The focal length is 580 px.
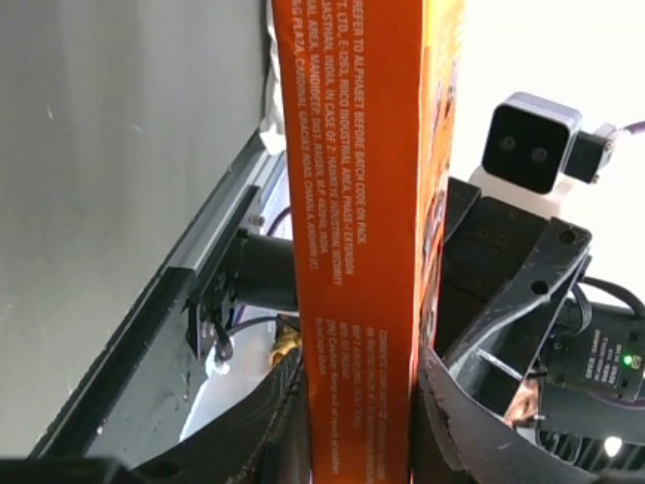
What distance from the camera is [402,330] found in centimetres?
10.3

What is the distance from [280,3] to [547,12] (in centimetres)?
66.8

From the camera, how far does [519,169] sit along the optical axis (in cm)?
30.9

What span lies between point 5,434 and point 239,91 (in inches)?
12.72

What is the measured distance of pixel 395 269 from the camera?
99mm

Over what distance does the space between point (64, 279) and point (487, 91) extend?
1.959ft

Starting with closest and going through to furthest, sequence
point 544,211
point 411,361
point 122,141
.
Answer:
point 411,361
point 122,141
point 544,211

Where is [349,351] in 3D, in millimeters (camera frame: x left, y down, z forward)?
(-5, 21, 109)

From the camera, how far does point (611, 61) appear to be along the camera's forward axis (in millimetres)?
672

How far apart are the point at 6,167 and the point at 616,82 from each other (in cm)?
68.9

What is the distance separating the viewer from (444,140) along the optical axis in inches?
4.84

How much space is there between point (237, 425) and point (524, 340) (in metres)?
0.207

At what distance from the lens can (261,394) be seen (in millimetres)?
106

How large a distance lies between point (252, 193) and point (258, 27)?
148mm

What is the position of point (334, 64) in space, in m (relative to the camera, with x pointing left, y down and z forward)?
(-0.002, -0.025, 0.086)

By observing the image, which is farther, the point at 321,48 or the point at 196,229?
the point at 196,229

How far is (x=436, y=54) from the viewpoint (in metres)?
0.094

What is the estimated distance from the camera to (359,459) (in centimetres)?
12.2

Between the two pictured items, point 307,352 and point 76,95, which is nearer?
point 307,352

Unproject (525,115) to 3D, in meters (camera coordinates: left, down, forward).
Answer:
(-0.104, -0.065, 0.296)

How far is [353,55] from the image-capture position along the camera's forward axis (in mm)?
84

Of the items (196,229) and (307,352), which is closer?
(307,352)

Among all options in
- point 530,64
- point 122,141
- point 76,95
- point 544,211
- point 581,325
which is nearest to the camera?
point 76,95
